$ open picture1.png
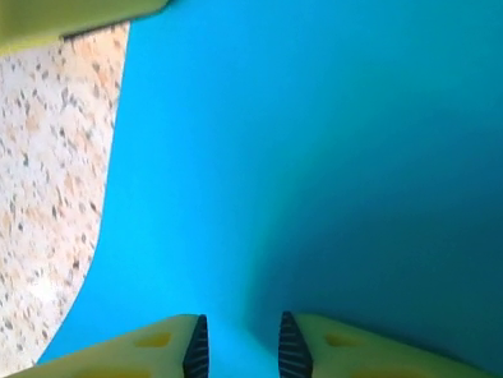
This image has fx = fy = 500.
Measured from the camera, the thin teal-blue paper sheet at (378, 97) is 8 centimetres away.
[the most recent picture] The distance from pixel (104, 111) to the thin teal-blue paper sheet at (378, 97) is 7 centimetres.
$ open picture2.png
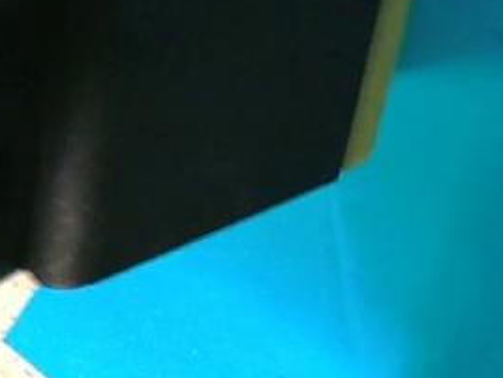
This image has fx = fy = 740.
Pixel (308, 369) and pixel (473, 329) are 3 centimetres apart.
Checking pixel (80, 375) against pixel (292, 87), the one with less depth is pixel (292, 87).
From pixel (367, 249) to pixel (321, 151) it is 5 centimetres.
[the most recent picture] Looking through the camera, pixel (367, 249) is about 13 centimetres away.
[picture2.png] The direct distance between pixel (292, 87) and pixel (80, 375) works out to 9 centimetres.
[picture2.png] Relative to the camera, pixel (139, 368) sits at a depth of 14 centimetres.
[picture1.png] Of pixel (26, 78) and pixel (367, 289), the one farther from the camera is pixel (26, 78).
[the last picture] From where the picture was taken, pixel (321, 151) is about 8 centimetres away.
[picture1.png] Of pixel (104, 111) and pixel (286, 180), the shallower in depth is pixel (286, 180).
